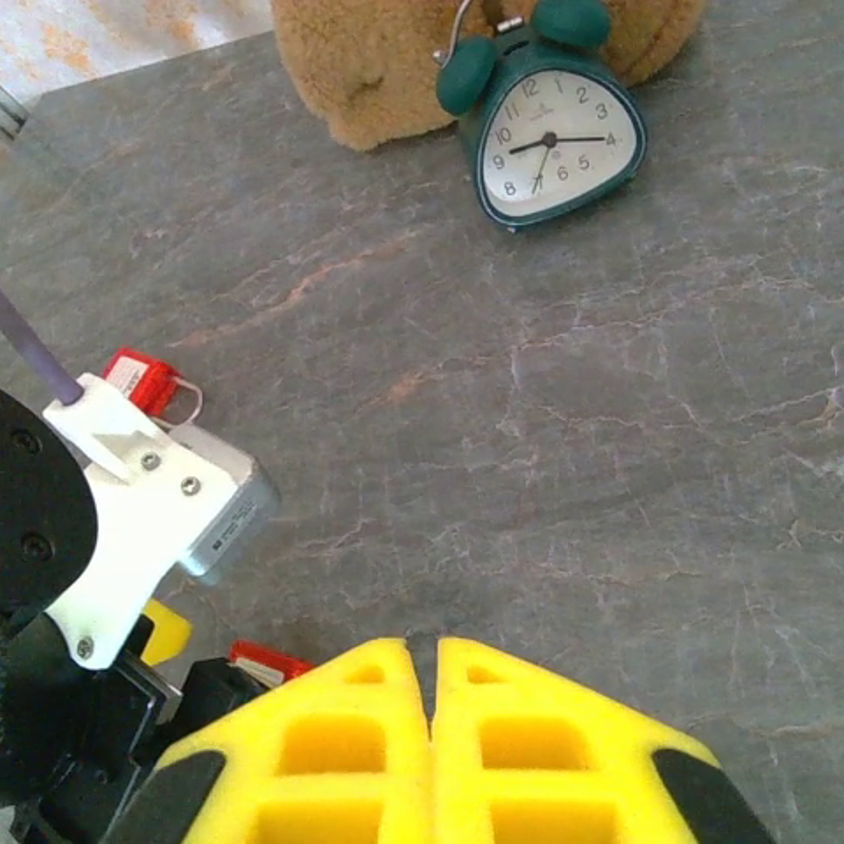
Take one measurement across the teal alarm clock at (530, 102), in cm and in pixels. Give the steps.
Physical size ≈ 7.6 cm
Opposite edges: (458, 126), (613, 75)
Apparent size = √((613 - 458)² + (126 - 75)²) = 163 px
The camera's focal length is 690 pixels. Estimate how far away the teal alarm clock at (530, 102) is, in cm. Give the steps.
Depth = focal length · physical size / apparent size = 690 · 7.6 / 163 = 32.2 cm
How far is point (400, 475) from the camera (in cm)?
33.6
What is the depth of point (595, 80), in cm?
30.4
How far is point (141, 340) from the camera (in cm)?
46.7
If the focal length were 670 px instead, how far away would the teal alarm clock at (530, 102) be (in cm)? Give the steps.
Depth = focal length · physical size / apparent size = 670 · 7.6 / 163 = 31.2 cm
